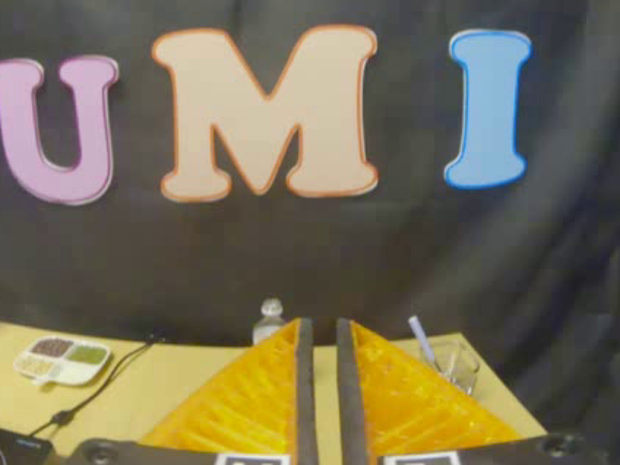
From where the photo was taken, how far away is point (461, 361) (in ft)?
2.329

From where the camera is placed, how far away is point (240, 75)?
0.705m

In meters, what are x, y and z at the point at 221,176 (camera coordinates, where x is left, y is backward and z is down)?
(0.146, -0.763, -0.102)

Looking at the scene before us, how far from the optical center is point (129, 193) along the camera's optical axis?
0.774 metres

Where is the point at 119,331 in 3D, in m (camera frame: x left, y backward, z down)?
(0.374, -0.875, 0.241)

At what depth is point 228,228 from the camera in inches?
31.69

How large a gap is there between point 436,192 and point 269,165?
11.77 inches

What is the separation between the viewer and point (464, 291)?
0.879 metres

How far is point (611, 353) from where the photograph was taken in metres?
0.933

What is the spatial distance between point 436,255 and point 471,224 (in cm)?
9.3

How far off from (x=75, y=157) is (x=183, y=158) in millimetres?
206

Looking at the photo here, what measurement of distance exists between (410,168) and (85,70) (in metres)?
0.596

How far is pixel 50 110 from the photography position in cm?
71.7

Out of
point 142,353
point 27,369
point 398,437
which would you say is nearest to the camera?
point 398,437

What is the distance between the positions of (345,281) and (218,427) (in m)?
0.768

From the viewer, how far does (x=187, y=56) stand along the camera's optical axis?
0.688 metres

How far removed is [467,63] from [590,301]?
66.6 cm

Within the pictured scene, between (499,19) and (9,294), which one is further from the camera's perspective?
(9,294)

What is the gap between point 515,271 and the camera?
864mm

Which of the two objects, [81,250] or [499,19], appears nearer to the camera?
[499,19]

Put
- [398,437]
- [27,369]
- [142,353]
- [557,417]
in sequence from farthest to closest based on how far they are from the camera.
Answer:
[557,417]
[142,353]
[27,369]
[398,437]

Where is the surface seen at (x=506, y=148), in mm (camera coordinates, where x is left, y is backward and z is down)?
(-355, -782, -158)

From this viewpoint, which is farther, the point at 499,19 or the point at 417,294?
the point at 417,294
